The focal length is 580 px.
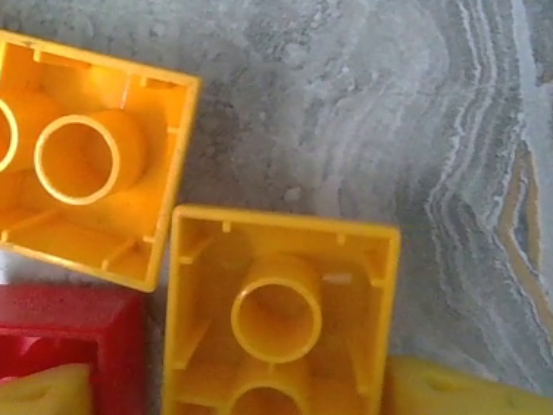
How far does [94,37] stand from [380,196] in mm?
58

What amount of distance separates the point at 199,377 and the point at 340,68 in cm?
5.5

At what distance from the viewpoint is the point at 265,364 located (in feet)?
0.29

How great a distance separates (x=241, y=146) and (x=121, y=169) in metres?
0.03

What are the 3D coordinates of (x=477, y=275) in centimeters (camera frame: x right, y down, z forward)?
(3.4, 1.2, 10.3)

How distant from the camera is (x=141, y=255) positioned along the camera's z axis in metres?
0.09

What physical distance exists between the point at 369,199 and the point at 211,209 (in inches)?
1.31

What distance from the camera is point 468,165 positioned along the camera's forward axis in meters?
0.10

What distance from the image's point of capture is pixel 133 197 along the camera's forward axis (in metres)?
0.10

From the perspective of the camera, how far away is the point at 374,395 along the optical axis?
8.6 centimetres

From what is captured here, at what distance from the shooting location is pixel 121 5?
0.10 meters

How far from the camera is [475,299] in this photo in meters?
0.10

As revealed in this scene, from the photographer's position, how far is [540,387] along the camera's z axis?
10.6 centimetres

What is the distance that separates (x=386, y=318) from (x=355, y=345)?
1.3 cm

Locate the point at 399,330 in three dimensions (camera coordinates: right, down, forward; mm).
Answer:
(22, 22, 106)

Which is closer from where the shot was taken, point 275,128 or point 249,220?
point 249,220

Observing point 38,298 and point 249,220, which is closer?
point 249,220

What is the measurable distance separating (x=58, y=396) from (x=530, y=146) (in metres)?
0.08

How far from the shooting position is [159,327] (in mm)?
109

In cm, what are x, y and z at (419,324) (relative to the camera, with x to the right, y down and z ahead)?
(2.5, 2.1, 10.5)
